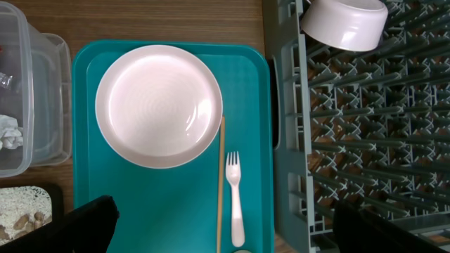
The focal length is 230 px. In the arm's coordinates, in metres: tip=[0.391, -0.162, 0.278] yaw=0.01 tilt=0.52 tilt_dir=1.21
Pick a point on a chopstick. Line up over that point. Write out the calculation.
Chopstick: pixel (222, 123)
Spot straight below the gripper: (189, 153)
Offset right in the image ≈ 0.053 m
Offset up in the image ≈ 0.047 m
Image right, in the arm's axes = (cos(yaw), sin(yaw)) = (cos(0.01), sin(0.01)) = (1.000, 0.010)
Image up, in the arm's axes = (-sin(yaw), cos(yaw)) = (-0.010, 1.000)
Move = offset right × image right + offset up × image up = 0.053 × (1.000, 0.010) + 0.047 × (-0.010, 1.000) = (0.053, 0.048) m
Target = tip + move = (0.391, -0.162) + (0.053, 0.048) = (0.444, -0.114) m
Distance to move = √(0.053² + 0.048²) = 0.072 m
Already lined up (within 0.02 m)? 0.072 ≥ 0.02, so no
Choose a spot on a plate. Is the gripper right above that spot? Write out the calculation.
Plate: pixel (158, 98)
Spot straight below the gripper: (189, 153)
Offset right in the image ≈ -0.048 m
Offset up in the image ≈ 0.084 m
Image right, in the arm's axes = (cos(yaw), sin(yaw)) = (cos(0.01), sin(0.01)) = (1.000, 0.010)
Image up, in the arm's axes = (-sin(yaw), cos(yaw)) = (-0.010, 1.000)
Move = offset right × image right + offset up × image up = -0.048 × (1.000, 0.010) + 0.084 × (-0.010, 1.000) = (-0.049, 0.084) m
Target = tip + move = (0.391, -0.162) + (-0.049, 0.084) = (0.342, -0.078) m
Distance to move = √((-0.049)² + 0.084²) = 0.097 m
Lined up (within 0.02 m)? 0.097 ≥ 0.02, so no
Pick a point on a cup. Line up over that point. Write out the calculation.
Cup: pixel (342, 23)
Spot straight below the gripper: (189, 153)
Offset right in the image ≈ 0.201 m
Offset up in the image ≈ 0.183 m
Image right, in the arm's axes = (cos(yaw), sin(yaw)) = (cos(0.01), sin(0.01)) = (1.000, 0.010)
Image up, in the arm's axes = (-sin(yaw), cos(yaw)) = (-0.010, 1.000)
Move = offset right × image right + offset up × image up = 0.201 × (1.000, 0.010) + 0.183 × (-0.010, 1.000) = (0.199, 0.185) m
Target = tip + move = (0.391, -0.162) + (0.199, 0.185) = (0.590, 0.023) m
Distance to move = √(0.199² + 0.185²) = 0.272 m
Already lined up (within 0.02 m)? 0.272 ≥ 0.02, so no
